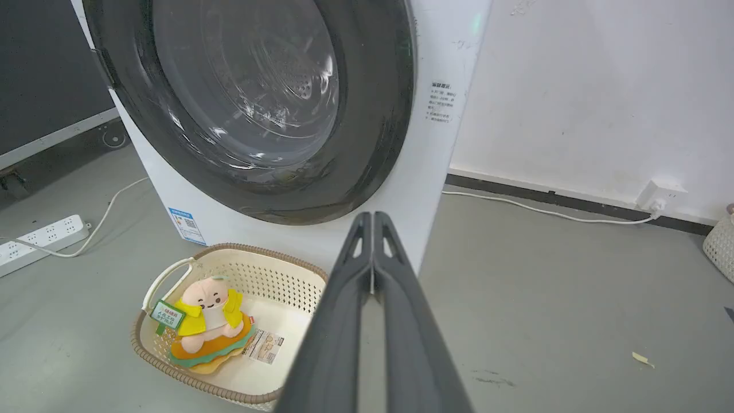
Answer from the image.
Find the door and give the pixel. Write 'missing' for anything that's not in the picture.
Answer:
(373,114)
